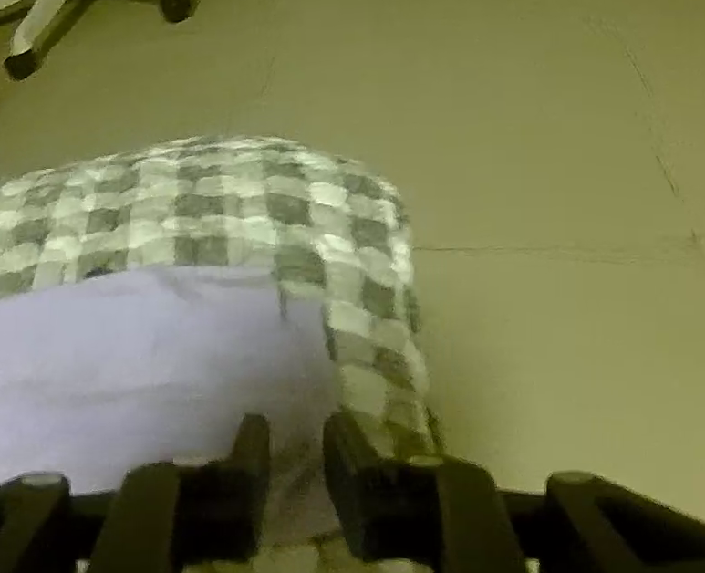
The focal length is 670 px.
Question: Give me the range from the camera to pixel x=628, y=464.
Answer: 59.1 centimetres

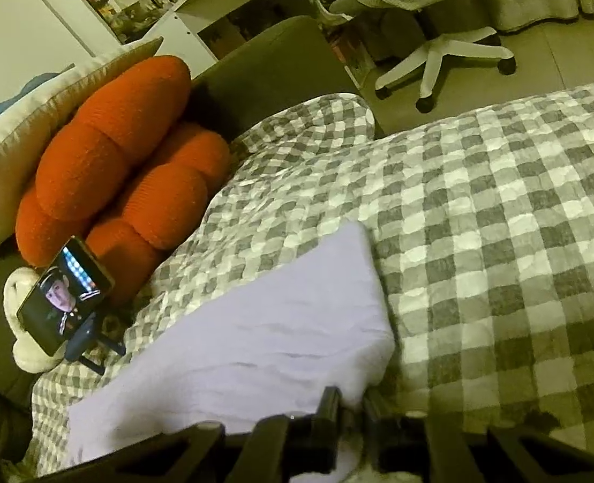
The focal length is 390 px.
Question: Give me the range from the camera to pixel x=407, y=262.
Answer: 23.6 centimetres

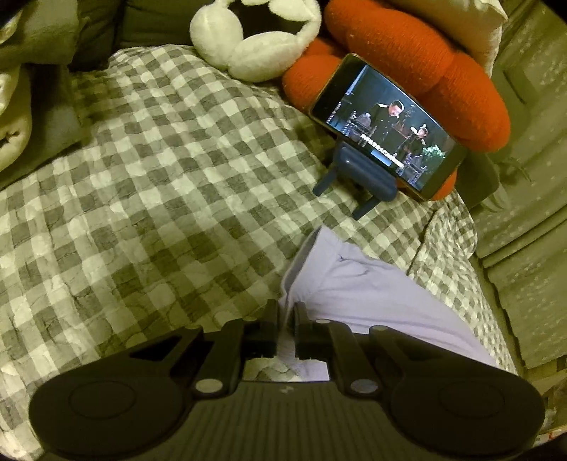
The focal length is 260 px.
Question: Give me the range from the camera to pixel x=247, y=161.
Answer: 24.1 centimetres

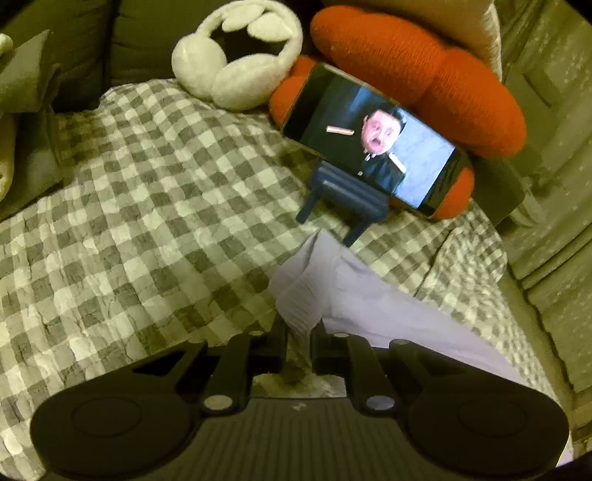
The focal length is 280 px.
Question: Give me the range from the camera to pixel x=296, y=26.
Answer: 26.6 centimetres

